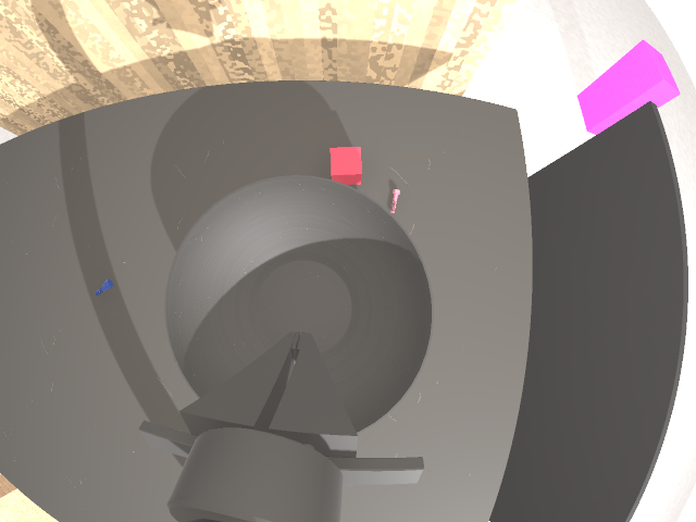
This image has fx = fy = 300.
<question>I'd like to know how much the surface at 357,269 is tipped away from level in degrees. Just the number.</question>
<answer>40</answer>
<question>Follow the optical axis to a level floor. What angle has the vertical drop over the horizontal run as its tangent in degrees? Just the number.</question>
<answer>85</answer>
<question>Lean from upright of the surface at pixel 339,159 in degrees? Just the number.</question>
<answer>90</answer>
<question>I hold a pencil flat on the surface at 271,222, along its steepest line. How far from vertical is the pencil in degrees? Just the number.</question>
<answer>41</answer>
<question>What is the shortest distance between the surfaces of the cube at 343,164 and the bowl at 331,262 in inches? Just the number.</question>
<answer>1.8</answer>
